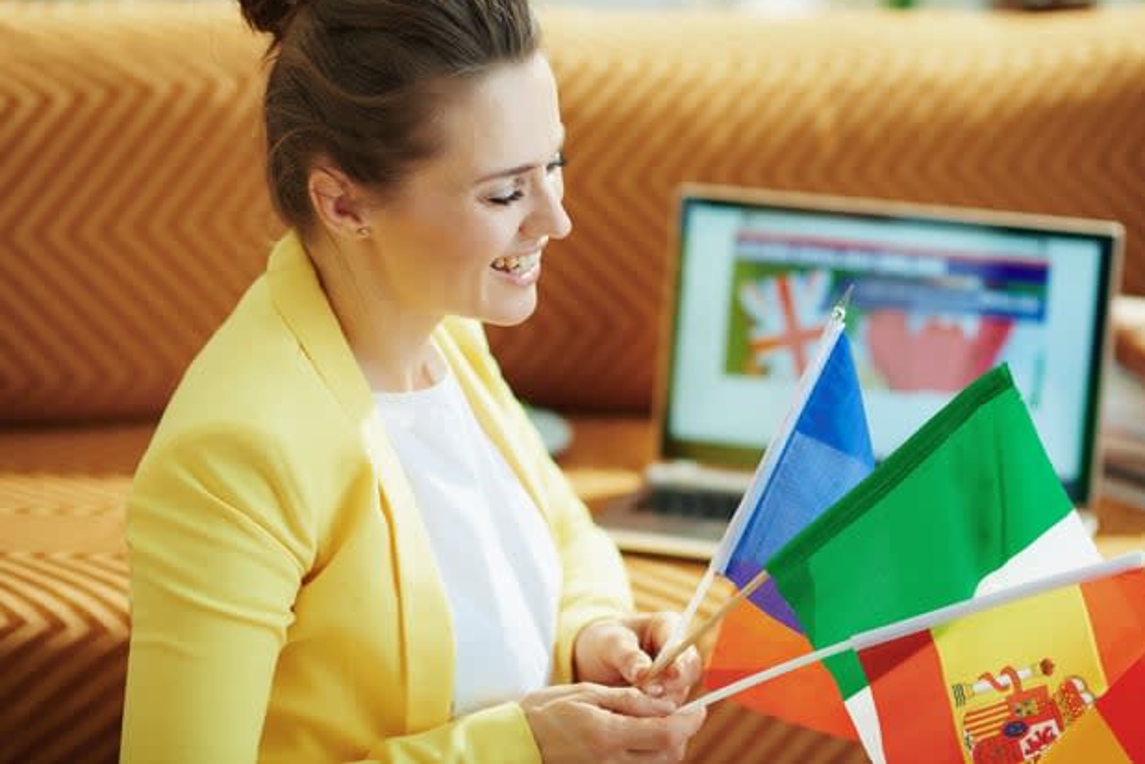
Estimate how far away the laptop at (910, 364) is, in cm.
170.5
